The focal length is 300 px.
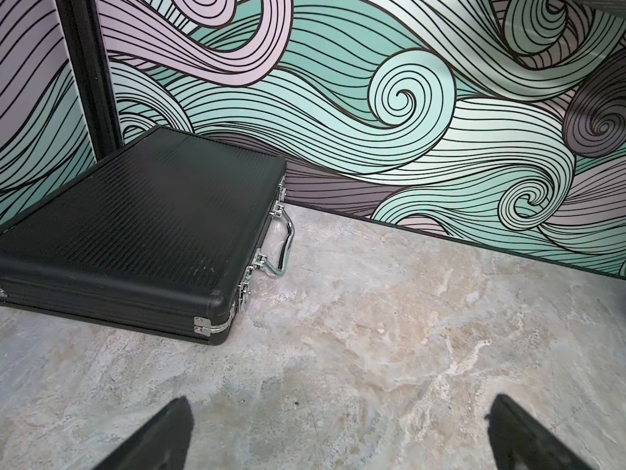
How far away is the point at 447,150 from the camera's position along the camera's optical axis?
47.2 centimetres

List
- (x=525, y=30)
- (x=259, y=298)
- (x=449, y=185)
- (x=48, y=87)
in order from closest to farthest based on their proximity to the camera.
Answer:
(x=259, y=298)
(x=525, y=30)
(x=48, y=87)
(x=449, y=185)

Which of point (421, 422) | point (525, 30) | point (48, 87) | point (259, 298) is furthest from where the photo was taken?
point (48, 87)

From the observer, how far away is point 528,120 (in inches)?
17.16

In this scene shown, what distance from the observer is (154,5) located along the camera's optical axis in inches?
16.29

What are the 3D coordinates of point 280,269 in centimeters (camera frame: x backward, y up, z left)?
(-38.7, -4.1, 4.0)

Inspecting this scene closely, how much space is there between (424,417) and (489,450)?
0.063m

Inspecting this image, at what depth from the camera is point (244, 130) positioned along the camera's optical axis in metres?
0.492

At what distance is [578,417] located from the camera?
0.296 m

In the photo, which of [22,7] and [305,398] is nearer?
[305,398]

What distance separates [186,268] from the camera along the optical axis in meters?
0.288

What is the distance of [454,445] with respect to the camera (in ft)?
0.857

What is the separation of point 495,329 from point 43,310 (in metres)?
0.494

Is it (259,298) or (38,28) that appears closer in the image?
(259,298)

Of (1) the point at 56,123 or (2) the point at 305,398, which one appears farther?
(1) the point at 56,123

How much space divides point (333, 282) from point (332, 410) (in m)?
0.150

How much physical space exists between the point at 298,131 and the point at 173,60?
0.644 ft

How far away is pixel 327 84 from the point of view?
0.439 m

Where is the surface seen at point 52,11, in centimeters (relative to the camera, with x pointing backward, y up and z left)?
(-38.6, 25.1, 30.9)

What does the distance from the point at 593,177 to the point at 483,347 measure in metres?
0.373

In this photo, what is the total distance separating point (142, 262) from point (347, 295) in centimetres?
22.3

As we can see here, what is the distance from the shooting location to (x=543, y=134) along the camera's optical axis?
446 mm

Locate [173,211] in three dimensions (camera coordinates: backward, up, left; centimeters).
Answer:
(-34.6, 2.4, 15.2)
